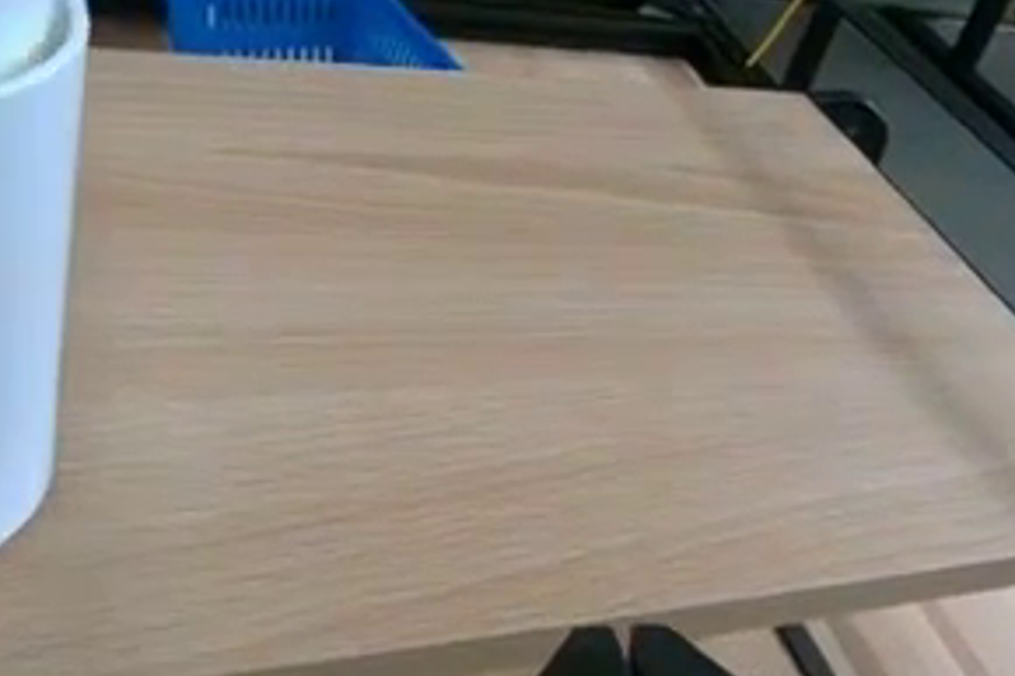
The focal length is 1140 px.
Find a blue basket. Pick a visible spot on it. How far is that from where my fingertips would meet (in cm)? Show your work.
Where the fingertips would meet: pixel (635, 671), depth ≈ 10.9 cm
Blue basket: pixel (274, 15), depth ≈ 59.1 cm
Ahead = object depth − fingertip depth = 59.1 − 10.9 = 48.2 cm
Right of the fingertips ≈ -14.1 cm
Down from the fingertips ≈ -25.9 cm
Distance = √(ahead² + right² + down²) = √(48.2² + (-14.1)² + (-25.9)²) = 56.5 cm
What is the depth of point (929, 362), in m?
0.28
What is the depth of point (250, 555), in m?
0.19
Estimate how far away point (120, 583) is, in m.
0.18
